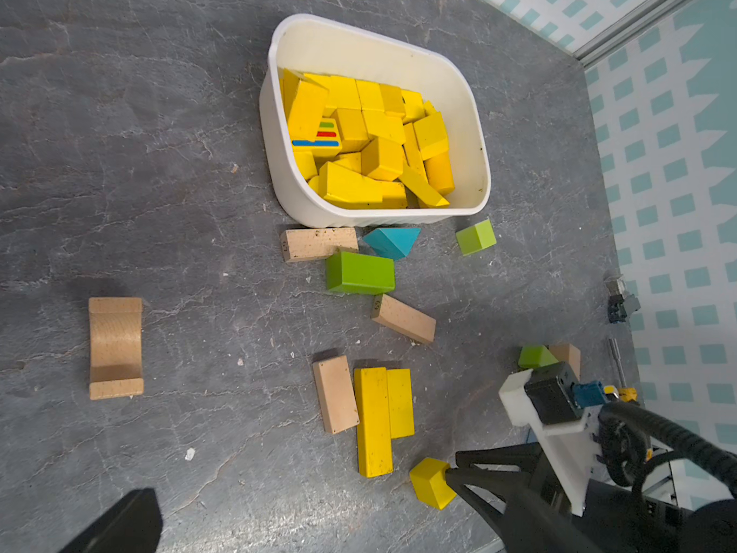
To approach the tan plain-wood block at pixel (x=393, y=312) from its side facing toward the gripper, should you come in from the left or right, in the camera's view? Left
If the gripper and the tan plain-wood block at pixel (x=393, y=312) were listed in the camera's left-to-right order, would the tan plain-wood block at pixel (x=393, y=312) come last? Yes
